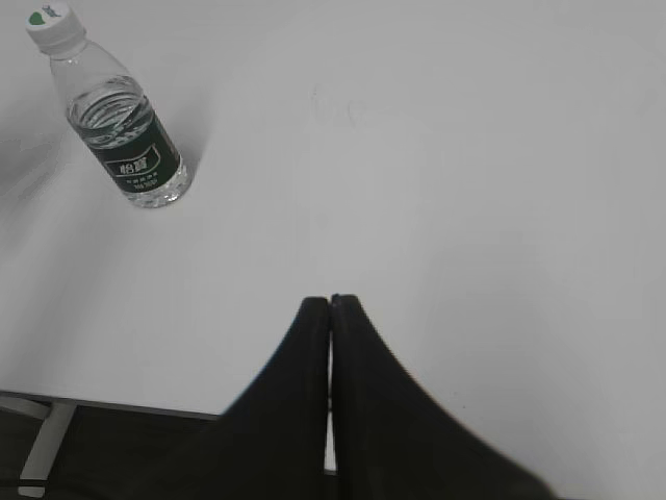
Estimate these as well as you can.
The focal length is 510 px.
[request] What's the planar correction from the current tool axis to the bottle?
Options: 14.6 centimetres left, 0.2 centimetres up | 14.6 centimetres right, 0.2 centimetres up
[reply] 14.6 centimetres left, 0.2 centimetres up
